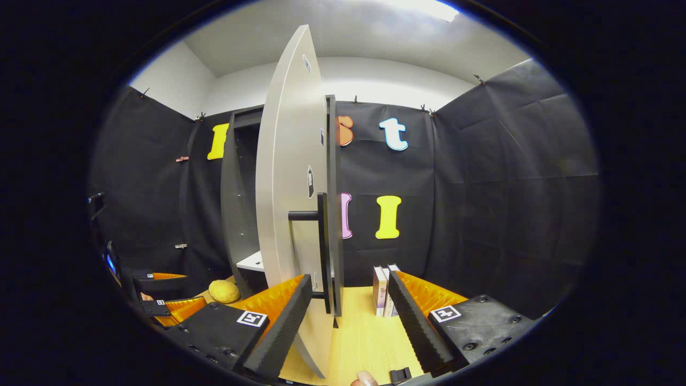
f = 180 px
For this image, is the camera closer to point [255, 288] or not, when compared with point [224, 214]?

no

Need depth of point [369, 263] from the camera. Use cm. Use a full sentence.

Measured from the camera, point [369, 263] is 99.9 cm away.

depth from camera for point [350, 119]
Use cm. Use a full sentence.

Along the camera's viewing axis, point [350, 119] is 103.0 cm out.

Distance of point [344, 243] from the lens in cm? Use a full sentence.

In camera coordinates, point [344, 243] has a depth of 99.7 cm.

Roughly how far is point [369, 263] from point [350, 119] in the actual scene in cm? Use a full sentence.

distance from point [369, 263] to point [350, 119] is roughly 104.9 cm

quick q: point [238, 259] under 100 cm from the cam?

yes

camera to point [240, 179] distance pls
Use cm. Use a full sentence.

From the look of it, point [240, 179] is 57.7 cm from the camera.

